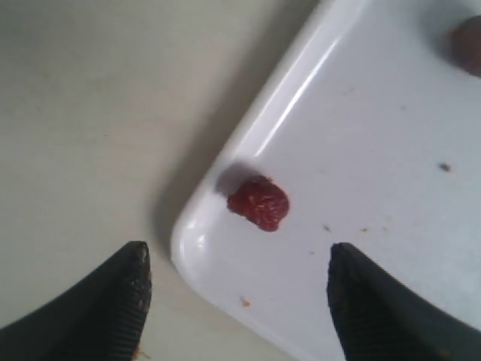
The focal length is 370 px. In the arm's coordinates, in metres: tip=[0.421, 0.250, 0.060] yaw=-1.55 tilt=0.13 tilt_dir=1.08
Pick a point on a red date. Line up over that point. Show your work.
Red date: at (258, 201)
Spot straight below the gripper: (249, 199)
Offset right in the picture ≈ 0.004 m
Offset up in the picture ≈ -0.001 m
Picture right, in the arm's axes = (cos(yaw), sin(yaw)) = (cos(-1.55), sin(-1.55)) = (0.021, -1.000)
Picture up, in the arm's axes = (-sin(yaw), cos(yaw)) = (1.000, 0.021)
Move = offset right · picture right + offset up · picture up = 0.004 · (0.021, -1.000) + (-0.001) · (1.000, 0.021) = (-0.001, -0.004) m
New position = tip + move = (0.421, 0.250) + (-0.001, -0.004) = (0.420, 0.246) m
Length of the move = √((-0.001)² + (-0.004)²) = 0.004 m
Lined up to begin with (within 0.02 m)? 0.004 < 0.02, so yes
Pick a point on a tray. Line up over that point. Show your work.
Tray: at (375, 150)
Spot straight below the gripper: (249, 199)
Offset right in the picture ≈ 0.060 m
Offset up in the picture ≈ 0.021 m
Picture right, in the arm's axes = (cos(yaw), sin(yaw)) = (cos(-1.55), sin(-1.55)) = (0.021, -1.000)
Picture up, in the arm's axes = (-sin(yaw), cos(yaw)) = (1.000, 0.021)
Move = offset right · picture right + offset up · picture up = 0.060 · (0.021, -1.000) + 0.021 · (1.000, 0.021) = (0.022, -0.060) m
New position = tip + move = (0.421, 0.250) + (0.022, -0.060) = (0.443, 0.190) m
Length of the move = √(0.022² + (-0.060)²) = 0.064 m
Lined up to begin with (within 0.02 m)? 0.064 ≥ 0.02, so no
